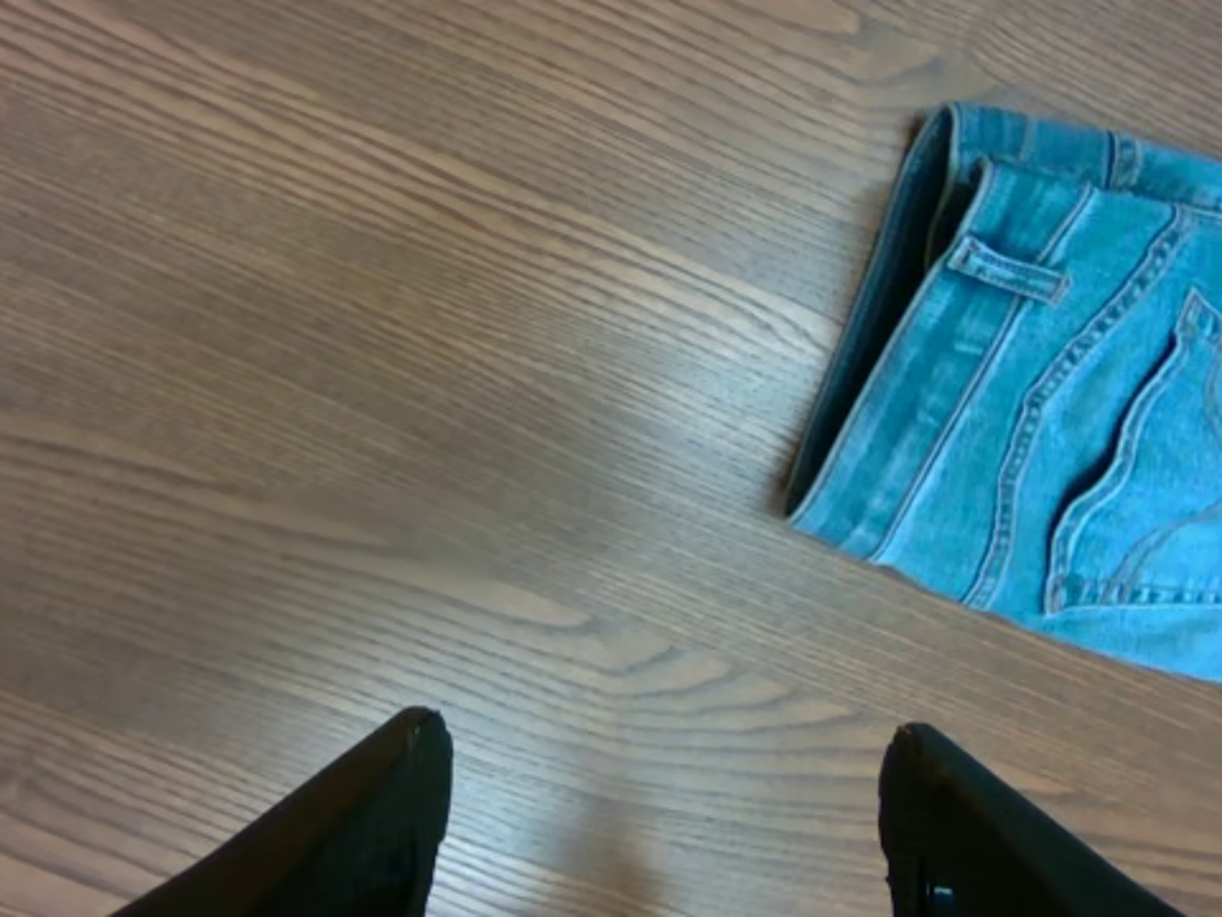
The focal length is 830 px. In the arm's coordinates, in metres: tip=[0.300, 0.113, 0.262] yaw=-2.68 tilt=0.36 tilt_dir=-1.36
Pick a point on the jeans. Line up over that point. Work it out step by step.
Jeans: pixel (1146, 431)
Where the gripper would land: (612, 473)
Gap right in the image ≈ 0.217 m
Gap up in the image ≈ 0.023 m
Image right, in the arm's axes = (cos(yaw), sin(yaw)) = (cos(-2.68), sin(-2.68)) = (-0.895, -0.445)
Image up, in the arm's axes = (-sin(yaw), cos(yaw)) = (0.445, -0.895)
Move = gap right × image right + gap up × image up = 0.217 × (-0.895, -0.445) + 0.023 × (0.445, -0.895) = (-0.184, -0.117) m
Target = tip + move = (0.300, 0.113) + (-0.184, -0.117) = (0.116, -0.004) m
Length of the move = √((-0.184)² + (-0.117)²) = 0.218 m
Lined up before the move (within 0.02 m)? 0.218 ≥ 0.02, so no
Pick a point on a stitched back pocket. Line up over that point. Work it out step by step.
Stitched back pocket: pixel (1210, 520)
Where the gripper would land: (612, 473)
Gap right in the image ≈ 0.253 m
Gap up in the image ≈ -0.015 m
Image right, in the arm's axes = (cos(yaw), sin(yaw)) = (cos(-2.68), sin(-2.68)) = (-0.895, -0.445)
Image up, in the arm's axes = (-sin(yaw), cos(yaw)) = (0.445, -0.895)
Move = gap right × image right + gap up × image up = 0.253 × (-0.895, -0.445) + (-0.015) × (0.445, -0.895) = (-0.233, -0.099) m
Target = tip + move = (0.300, 0.113) + (-0.233, -0.099) = (0.067, 0.014) m
Length of the move = √((-0.233)² + (-0.099)²) = 0.253 m
Lined up before the move (within 0.02 m)? 0.253 ≥ 0.02, so no
